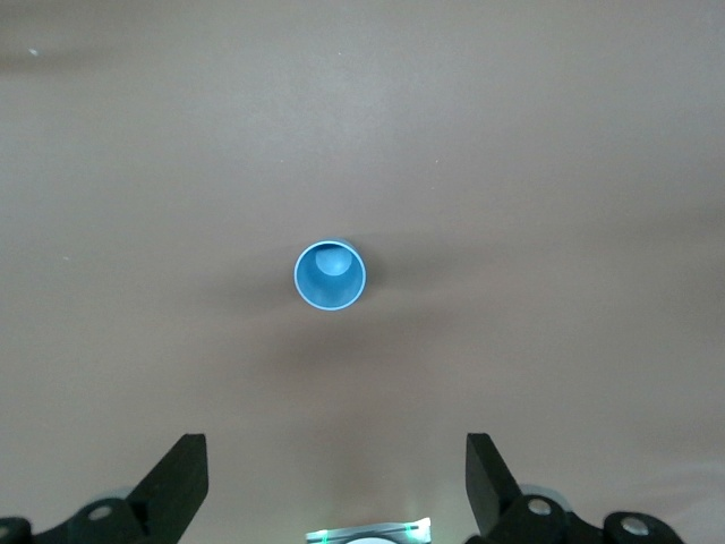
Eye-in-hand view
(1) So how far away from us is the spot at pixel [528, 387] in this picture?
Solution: Approximately 65.1cm.
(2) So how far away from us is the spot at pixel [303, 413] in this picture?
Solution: Approximately 65.2cm.
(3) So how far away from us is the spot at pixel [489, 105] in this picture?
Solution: Approximately 54.4cm.
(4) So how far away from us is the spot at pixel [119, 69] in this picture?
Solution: Approximately 52.0cm.
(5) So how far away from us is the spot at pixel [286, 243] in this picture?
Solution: Approximately 58.4cm.
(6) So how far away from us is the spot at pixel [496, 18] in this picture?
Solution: Approximately 51.7cm.
